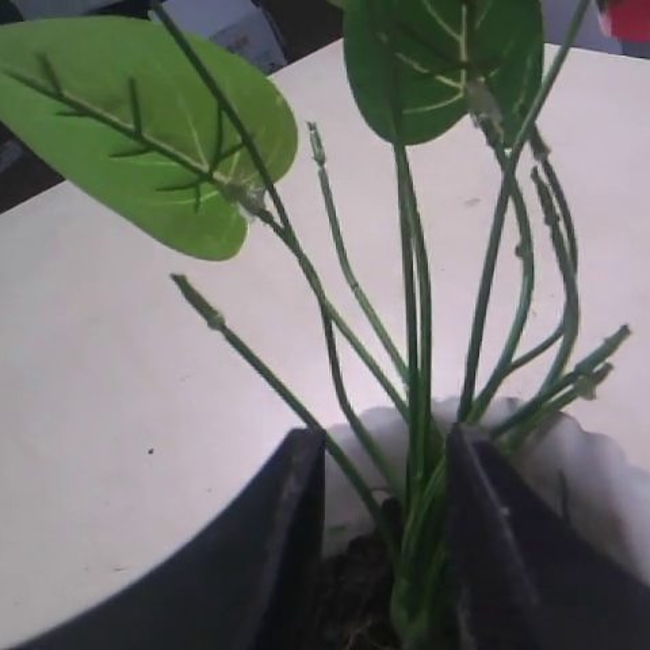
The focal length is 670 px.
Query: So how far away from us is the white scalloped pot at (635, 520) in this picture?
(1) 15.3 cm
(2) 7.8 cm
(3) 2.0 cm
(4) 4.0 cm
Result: 1
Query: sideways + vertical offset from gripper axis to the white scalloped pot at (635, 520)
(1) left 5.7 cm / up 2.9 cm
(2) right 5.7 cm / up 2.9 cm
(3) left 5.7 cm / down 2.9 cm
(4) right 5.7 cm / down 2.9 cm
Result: 4
